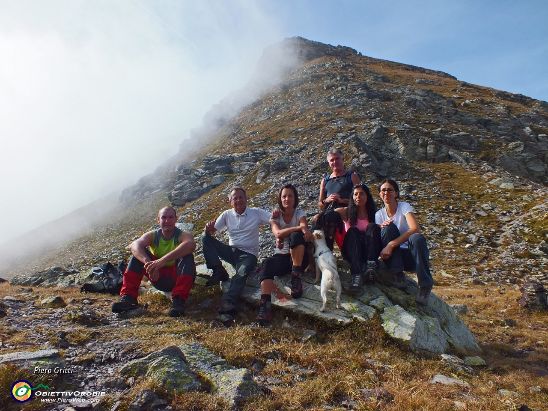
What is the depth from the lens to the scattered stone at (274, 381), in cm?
373.5
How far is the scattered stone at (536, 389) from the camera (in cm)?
376.0
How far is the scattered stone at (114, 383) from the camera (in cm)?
321.3
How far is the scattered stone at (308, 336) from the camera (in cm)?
502.3
